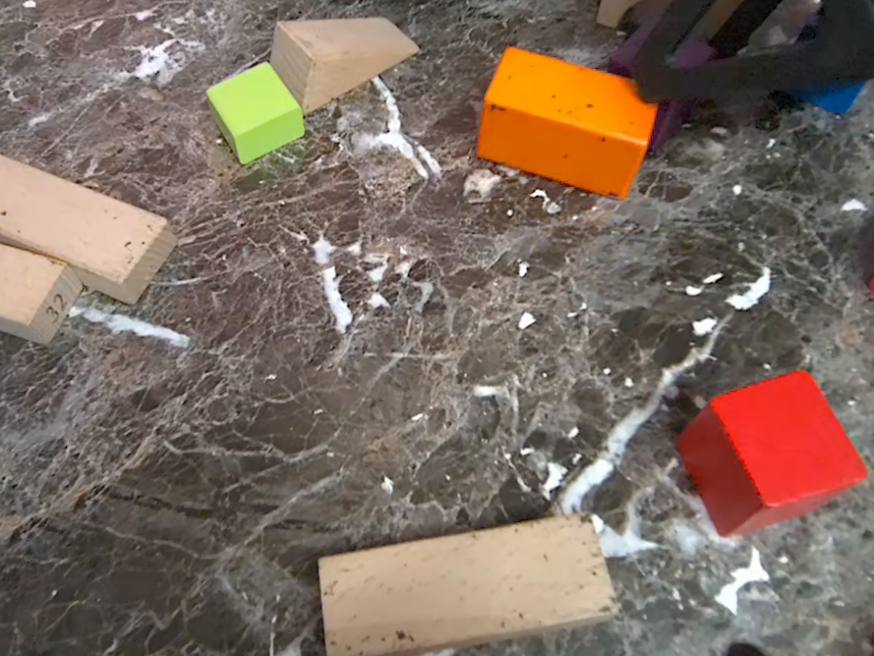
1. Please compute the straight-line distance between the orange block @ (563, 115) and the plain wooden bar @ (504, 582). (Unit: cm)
around 14.9 cm
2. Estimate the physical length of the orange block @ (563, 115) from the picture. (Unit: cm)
around 5.9 cm
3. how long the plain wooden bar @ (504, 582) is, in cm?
around 7.4 cm
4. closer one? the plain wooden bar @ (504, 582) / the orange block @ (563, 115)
the plain wooden bar
